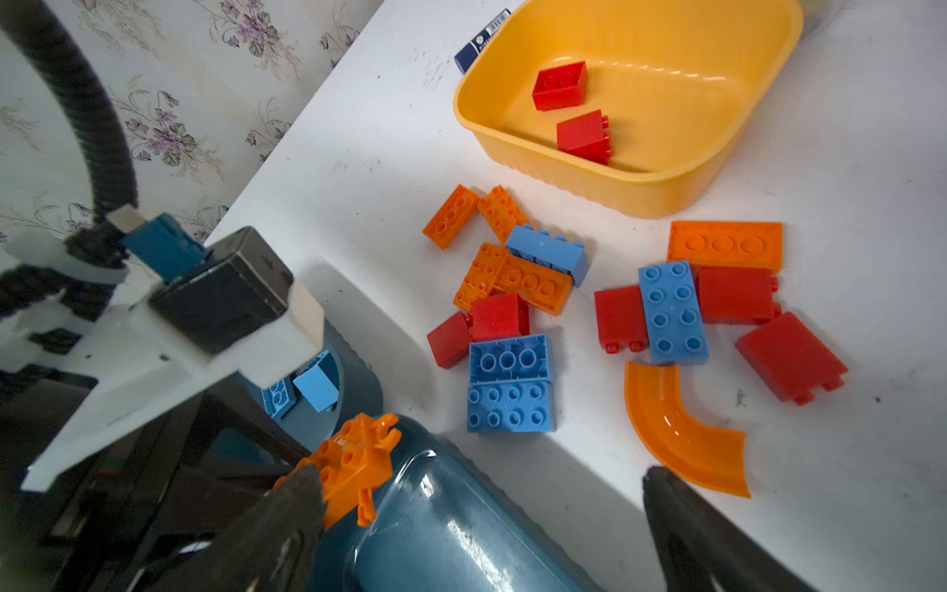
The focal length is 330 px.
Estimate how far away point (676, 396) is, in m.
0.203
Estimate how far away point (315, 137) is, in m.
0.563
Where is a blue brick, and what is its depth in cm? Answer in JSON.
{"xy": [672, 309], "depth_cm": 21.9}
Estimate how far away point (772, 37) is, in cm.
22.6
